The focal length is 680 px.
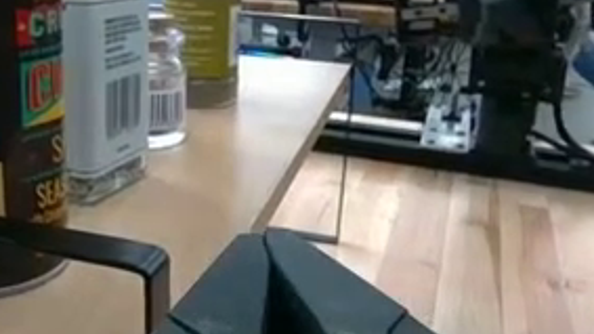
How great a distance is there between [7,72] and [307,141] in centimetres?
19.9

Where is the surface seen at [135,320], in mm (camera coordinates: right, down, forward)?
(-45, 42, 186)

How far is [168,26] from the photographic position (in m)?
0.32

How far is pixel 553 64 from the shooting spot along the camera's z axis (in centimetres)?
70.9

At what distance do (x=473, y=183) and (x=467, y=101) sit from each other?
5.19 inches

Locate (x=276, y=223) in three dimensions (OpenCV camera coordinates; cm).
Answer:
(-2.1, 4.9, 60.0)

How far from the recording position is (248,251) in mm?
95

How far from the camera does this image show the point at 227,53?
0.39m

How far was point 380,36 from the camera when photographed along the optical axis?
7.747ft

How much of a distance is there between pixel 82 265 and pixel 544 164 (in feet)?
2.09

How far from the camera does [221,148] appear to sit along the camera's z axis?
1.055 ft

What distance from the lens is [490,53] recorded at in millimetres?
730

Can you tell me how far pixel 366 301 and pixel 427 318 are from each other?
0.41 m

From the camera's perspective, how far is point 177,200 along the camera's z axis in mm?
262

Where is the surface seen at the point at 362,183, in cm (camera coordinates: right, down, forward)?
(6.3, 1.6, 70.5)

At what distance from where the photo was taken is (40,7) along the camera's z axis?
17.7cm
